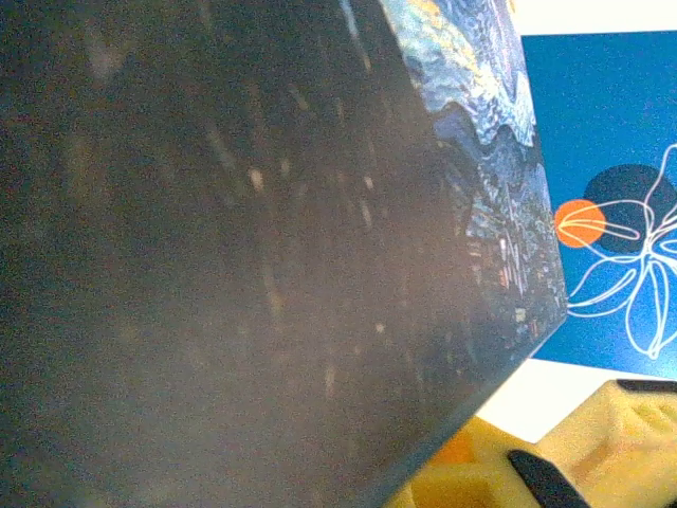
From the viewpoint of this photo, the surface at (614,110) is 50.0 centimeters away.
From where the picture was taken, the surface at (605,456) is about 10.5 centimeters away.
The camera depth at the surface at (559,192) is 52.9 centimeters.
Looking at the surface at (542,103) and the surface at (639,445), what sits nearer the lens is the surface at (639,445).
Seen from the camera, the surface at (494,416) lies at a depth of 58.9 centimeters.
Relative to the camera, the surface at (641,191) sits at a depth of 50.5 centimeters.
